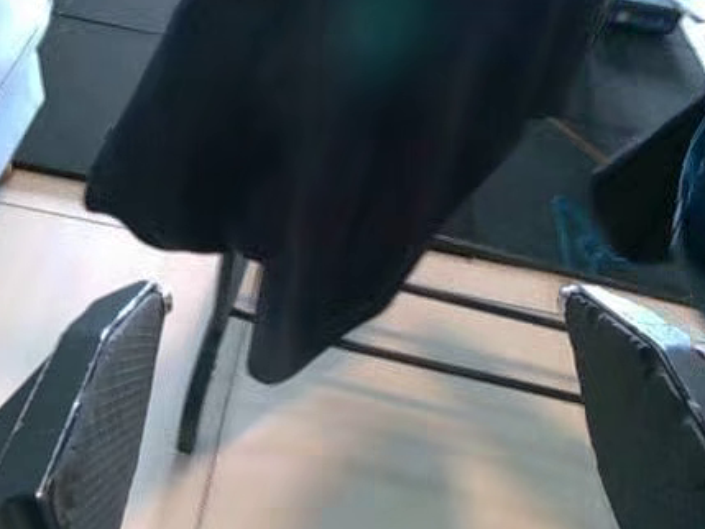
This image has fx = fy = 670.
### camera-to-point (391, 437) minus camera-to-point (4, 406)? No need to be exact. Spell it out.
eighty-four centimetres

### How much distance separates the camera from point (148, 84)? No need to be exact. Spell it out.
thirty-eight centimetres

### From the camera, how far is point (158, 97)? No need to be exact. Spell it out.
thirty-eight centimetres

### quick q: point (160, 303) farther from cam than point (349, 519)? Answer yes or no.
no

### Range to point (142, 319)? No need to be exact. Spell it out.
ten centimetres

